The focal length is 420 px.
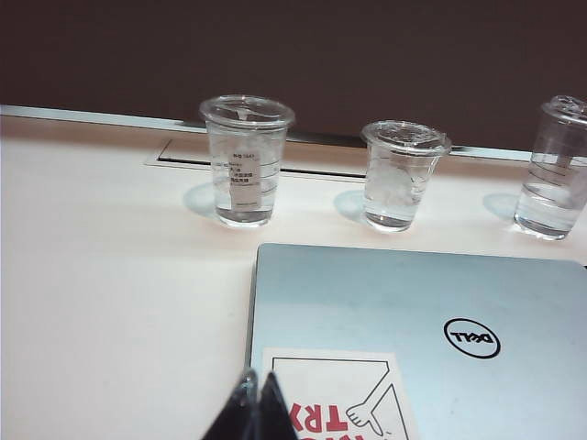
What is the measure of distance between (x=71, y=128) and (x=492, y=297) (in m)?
0.65

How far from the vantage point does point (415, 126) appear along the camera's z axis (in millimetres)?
481

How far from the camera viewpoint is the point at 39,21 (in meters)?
0.61

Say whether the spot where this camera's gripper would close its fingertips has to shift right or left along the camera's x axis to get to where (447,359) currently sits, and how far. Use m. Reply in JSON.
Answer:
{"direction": "right", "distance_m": 0.111}

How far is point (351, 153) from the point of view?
0.70 metres

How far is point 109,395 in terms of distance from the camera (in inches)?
10.30

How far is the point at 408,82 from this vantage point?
2.189ft

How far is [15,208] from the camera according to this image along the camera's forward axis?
0.44 meters

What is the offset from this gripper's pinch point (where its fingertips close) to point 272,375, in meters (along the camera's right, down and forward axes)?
(-0.009, 0.059, 0.166)

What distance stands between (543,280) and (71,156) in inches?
23.19

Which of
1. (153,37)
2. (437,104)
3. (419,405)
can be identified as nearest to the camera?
(419,405)

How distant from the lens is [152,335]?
1.012ft

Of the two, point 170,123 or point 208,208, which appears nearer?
point 208,208

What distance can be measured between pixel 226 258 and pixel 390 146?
0.20 m

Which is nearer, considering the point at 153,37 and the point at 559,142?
the point at 559,142

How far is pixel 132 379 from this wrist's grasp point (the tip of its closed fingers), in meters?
0.22

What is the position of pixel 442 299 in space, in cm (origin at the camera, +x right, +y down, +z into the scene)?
(11.8, 6.6, 34.9)

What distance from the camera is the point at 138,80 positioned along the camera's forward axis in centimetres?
65.6

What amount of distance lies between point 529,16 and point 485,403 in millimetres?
591

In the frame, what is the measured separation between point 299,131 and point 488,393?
1.719 ft

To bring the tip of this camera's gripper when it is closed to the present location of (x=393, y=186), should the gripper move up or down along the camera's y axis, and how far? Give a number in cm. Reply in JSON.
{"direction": "up", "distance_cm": 7.6}

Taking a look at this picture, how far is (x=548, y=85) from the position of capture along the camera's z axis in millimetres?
674

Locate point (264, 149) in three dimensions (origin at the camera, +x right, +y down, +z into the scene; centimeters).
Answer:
(-3.6, -7.1, 41.2)

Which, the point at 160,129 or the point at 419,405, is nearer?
the point at 419,405

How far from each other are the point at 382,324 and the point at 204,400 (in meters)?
0.14

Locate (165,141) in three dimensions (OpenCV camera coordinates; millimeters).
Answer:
(-215, -126, 662)

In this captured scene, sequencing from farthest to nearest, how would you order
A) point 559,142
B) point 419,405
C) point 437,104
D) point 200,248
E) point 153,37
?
point 437,104 > point 153,37 > point 559,142 > point 200,248 > point 419,405
